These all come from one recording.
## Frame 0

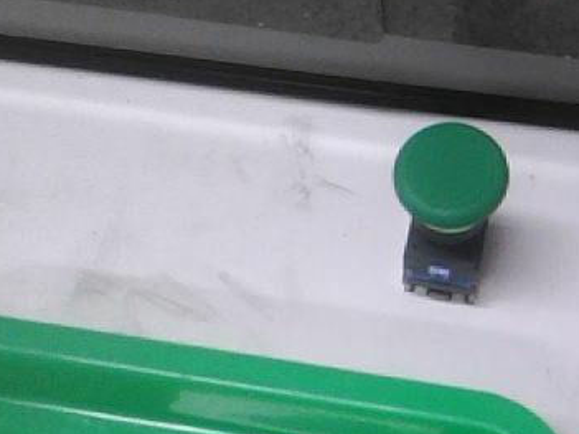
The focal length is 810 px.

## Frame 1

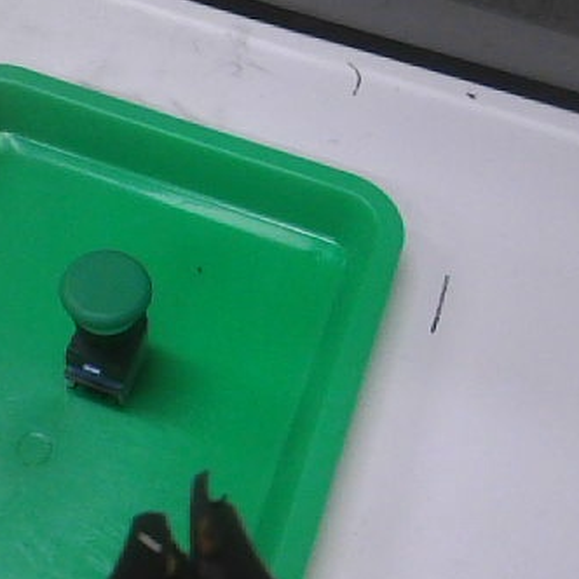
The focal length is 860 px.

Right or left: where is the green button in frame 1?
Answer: left
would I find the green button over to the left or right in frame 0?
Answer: right
